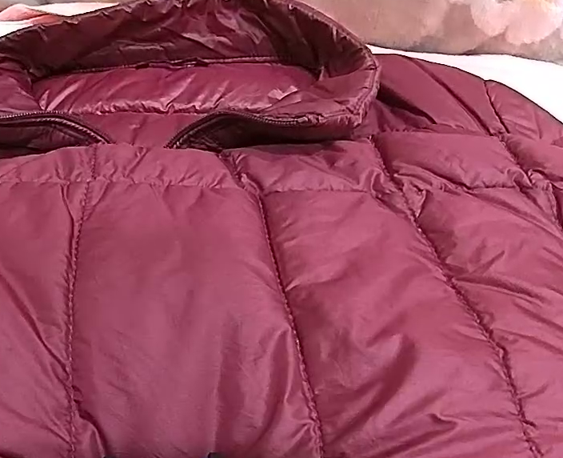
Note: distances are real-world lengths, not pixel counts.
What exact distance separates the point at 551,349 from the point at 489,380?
0.031 meters

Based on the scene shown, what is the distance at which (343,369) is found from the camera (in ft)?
0.418

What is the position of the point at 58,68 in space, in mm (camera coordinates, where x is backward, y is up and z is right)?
(-281, 109, -132)

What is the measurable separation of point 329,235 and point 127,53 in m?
0.192

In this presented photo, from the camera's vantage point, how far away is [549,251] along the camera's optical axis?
17.3cm

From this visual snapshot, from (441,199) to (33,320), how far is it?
0.155m

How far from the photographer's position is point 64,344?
12.6 centimetres

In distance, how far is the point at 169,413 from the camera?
0.370ft

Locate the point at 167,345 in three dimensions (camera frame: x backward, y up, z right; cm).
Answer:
(-12.9, -3.2, -3.1)

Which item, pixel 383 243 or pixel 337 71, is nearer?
pixel 383 243

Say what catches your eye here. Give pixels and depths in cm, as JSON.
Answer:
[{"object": "maroon quilted puffer jacket", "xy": [154, 295], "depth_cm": 14.4}, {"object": "collar", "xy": [171, 54], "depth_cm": 29.1}]

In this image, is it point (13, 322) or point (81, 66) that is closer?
point (13, 322)

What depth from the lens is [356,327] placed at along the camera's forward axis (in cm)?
14.0

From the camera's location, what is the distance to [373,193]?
197mm

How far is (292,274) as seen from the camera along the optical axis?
156mm

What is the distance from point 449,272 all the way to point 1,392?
143mm

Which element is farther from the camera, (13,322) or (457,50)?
(457,50)

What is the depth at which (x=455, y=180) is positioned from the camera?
0.203m
